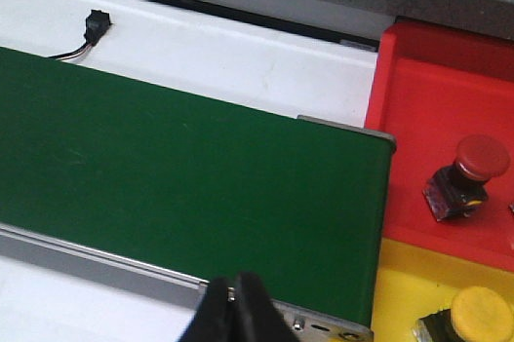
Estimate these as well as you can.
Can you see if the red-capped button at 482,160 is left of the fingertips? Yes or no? no
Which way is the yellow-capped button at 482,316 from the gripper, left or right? Right for the yellow-capped button at 482,316.
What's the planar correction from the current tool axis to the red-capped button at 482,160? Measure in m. The sideways and vertical offset from the gripper's axis to the red-capped button at 482,160 is 0.180 m to the right and 0.039 m down.
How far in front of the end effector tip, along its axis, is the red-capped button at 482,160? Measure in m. About 0.243 m.
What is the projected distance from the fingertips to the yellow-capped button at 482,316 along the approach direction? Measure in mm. Around 152 mm to go.
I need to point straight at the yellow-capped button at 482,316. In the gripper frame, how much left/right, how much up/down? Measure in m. It's 0.149 m to the right and 0.110 m down in the gripper's frame.
